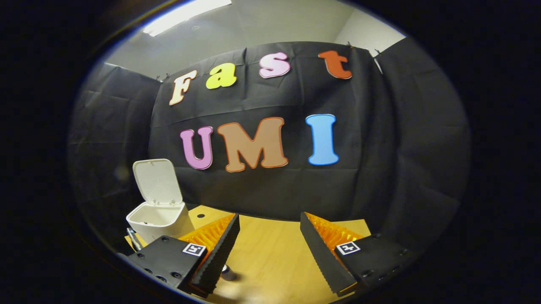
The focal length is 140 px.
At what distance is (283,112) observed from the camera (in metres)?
0.648

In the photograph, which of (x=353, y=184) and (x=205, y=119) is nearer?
(x=353, y=184)

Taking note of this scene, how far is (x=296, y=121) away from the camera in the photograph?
2.106 feet

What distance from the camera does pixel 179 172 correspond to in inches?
33.43

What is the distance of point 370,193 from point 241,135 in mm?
777

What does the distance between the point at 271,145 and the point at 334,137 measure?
310mm

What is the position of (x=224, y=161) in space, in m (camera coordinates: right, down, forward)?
(-0.239, -0.023, 0.749)

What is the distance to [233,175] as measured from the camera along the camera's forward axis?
0.747 meters

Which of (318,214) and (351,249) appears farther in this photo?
(318,214)

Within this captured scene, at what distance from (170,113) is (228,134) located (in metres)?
0.639

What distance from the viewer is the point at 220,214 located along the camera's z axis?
79.3 centimetres

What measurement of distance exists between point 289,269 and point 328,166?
0.542 metres

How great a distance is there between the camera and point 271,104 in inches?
25.87

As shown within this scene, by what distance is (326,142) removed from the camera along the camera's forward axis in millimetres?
619

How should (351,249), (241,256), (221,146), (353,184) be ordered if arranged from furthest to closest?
(221,146), (353,184), (241,256), (351,249)

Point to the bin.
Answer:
[158, 221]

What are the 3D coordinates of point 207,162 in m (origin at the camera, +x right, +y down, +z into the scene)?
(-0.355, -0.022, 0.771)

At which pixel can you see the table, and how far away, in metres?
(274,253), 0.452 metres

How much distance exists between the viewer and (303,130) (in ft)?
2.101
